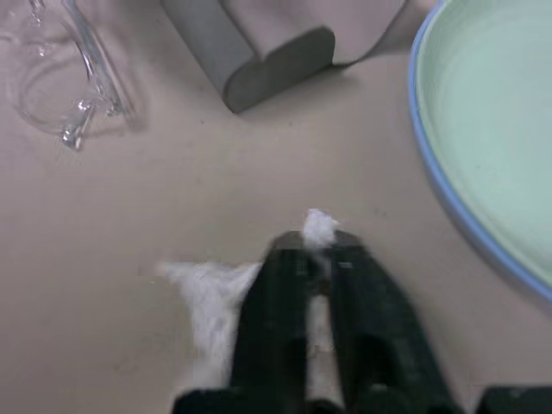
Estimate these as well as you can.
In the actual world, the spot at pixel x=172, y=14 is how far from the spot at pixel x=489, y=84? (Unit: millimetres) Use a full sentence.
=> The distance from the spot at pixel x=172, y=14 to the spot at pixel x=489, y=84 is 161 mm.
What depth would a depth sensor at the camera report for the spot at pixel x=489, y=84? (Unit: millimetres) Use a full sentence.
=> The spot at pixel x=489, y=84 has a depth from the camera of 169 mm.
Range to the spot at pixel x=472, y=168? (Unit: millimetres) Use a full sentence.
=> The spot at pixel x=472, y=168 has a depth from the camera of 150 mm.
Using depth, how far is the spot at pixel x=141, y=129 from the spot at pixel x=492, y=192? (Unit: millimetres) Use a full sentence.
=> The real-world distance between the spot at pixel x=141, y=129 and the spot at pixel x=492, y=192 is approximately 159 mm.
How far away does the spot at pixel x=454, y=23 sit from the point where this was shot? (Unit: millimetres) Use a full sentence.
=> The distance from the camera to the spot at pixel x=454, y=23 is 158 mm.
